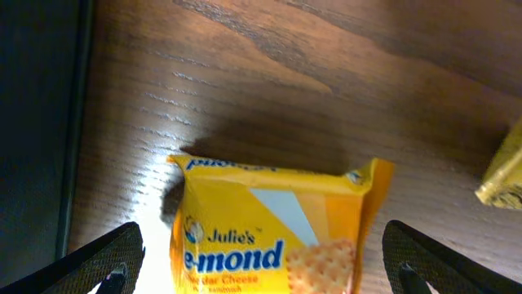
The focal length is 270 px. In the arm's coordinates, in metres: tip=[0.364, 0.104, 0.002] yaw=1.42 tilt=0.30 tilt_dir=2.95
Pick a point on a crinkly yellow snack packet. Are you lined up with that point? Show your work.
Crinkly yellow snack packet: pixel (272, 223)
Where the gripper would land: (258, 243)
Offset right in the picture ≈ 0.004 m
Offset up in the picture ≈ 0.011 m
Picture right, in the arm's axes = (cos(yaw), sin(yaw)) = (cos(1.42), sin(1.42)) = (0.150, 0.989)
Picture up, in the arm's axes = (-sin(yaw), cos(yaw)) = (-0.989, 0.150)
Move = offset right × picture right + offset up × picture up = 0.004 × (0.150, 0.989) + 0.011 × (-0.989, 0.150) = (-0.010, 0.006) m
Target = tip + move = (0.364, 0.104) + (-0.010, 0.006) = (0.354, 0.110) m
Length of the move = √((-0.010)² + 0.006²) = 0.012 m
Lined up (within 0.02 m)? 0.012 < 0.02, so yes
